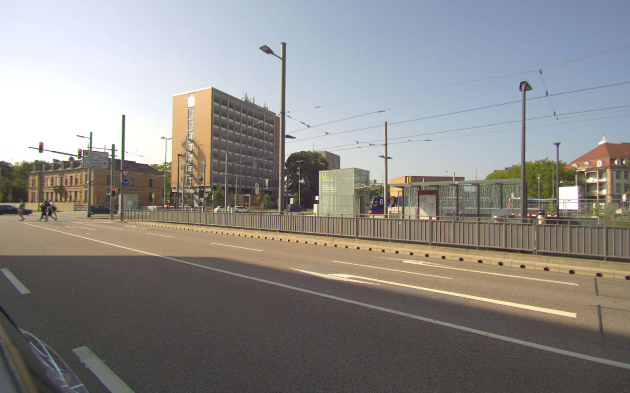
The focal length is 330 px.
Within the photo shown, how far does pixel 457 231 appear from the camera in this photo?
33.0 feet

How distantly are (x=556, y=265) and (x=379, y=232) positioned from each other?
5.23 m

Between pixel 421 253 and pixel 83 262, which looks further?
pixel 421 253

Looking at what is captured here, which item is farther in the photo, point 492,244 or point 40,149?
point 40,149

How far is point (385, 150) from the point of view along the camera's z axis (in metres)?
23.5

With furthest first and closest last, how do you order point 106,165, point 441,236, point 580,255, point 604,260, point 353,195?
point 106,165 > point 353,195 > point 441,236 > point 580,255 > point 604,260

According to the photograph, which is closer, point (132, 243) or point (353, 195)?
point (132, 243)

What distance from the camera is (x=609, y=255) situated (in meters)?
7.89

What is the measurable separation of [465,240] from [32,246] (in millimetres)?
14134

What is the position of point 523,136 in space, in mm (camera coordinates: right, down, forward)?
(5942, -1612, 9125)

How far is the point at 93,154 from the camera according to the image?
29595mm

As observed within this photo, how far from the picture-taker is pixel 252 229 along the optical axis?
54.5 feet

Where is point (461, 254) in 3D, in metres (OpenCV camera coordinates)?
(4.45, 1.71, 9.65)

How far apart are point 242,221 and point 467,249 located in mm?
11003

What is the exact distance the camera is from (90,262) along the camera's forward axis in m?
8.01

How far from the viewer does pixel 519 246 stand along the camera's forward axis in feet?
29.5

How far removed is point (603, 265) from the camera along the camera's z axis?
25.5 ft

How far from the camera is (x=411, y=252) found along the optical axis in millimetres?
10398

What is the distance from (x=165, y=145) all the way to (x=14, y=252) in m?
58.7

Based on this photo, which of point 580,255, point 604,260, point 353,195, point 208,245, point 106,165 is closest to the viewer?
point 604,260

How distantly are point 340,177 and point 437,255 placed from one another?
56.3 ft

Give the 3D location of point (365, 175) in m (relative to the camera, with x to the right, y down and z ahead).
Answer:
(4.62, -1.66, 27.57)

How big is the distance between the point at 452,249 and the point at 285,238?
700 cm
